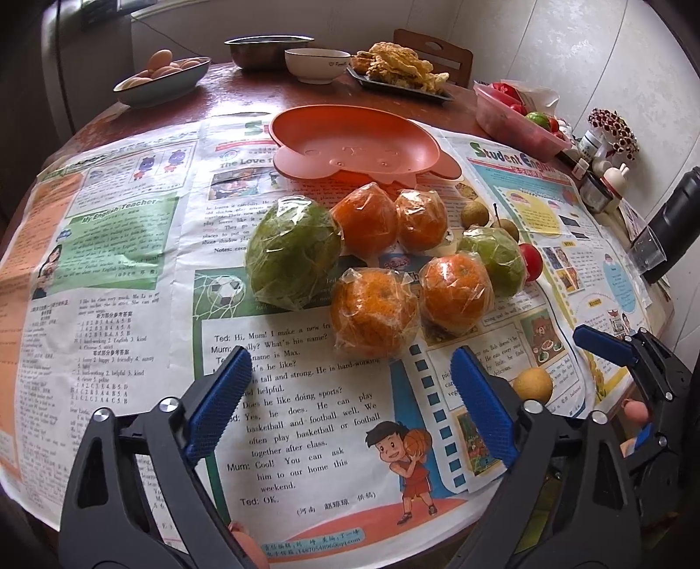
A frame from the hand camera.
Depth check: is the spot at pixel [131, 214] in front of the spot at pixel [295, 93] from the camera's point of view?
yes
How far off is the spot at pixel [172, 186] from whoever took this picture in metres?
Seen from the camera, the spot at pixel [172, 186] lies at a depth of 0.176m.
What's the depth to the spot at pixel [320, 270] in metres?
The camera is separated from the spot at pixel [320, 270] by 0.121m.
For the spot at pixel [548, 210] and the spot at pixel [254, 263], which is farther from the camera?
Of the pair the spot at pixel [548, 210] and the spot at pixel [254, 263], the one farther out is the spot at pixel [548, 210].
Can you tell if the spot at pixel [506, 197] is more than 0.5m away from the camera?
no
Please compute the straight-line distance between the spot at pixel [131, 214] and the spot at pixel [506, 197]. In metres, please.
A string stretched from the spot at pixel [131, 214] to the spot at pixel [506, 197] would measure 0.359m.
I want to know how far the spot at pixel [172, 186] is from the spot at pixel [548, 210]. In metres, please.
Straight-line distance, the spot at pixel [172, 186] to the spot at pixel [548, 210]: 0.405m.
